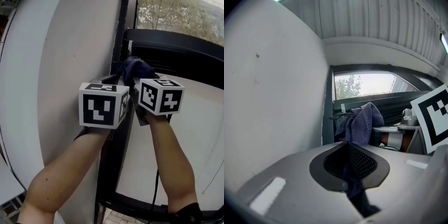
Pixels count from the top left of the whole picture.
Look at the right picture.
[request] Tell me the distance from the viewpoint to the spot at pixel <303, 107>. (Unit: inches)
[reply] Looks like 4.9 inches.
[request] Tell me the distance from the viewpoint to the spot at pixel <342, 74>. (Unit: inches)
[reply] Looks like 33.1 inches.
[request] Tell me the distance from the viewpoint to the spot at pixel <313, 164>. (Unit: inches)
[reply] Looks like 2.2 inches.
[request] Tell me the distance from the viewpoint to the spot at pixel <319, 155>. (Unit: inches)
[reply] Looks like 2.8 inches.
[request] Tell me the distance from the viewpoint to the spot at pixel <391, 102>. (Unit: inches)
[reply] Looks like 7.6 inches.
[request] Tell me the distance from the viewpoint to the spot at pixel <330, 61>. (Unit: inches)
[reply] Looks like 29.6 inches.
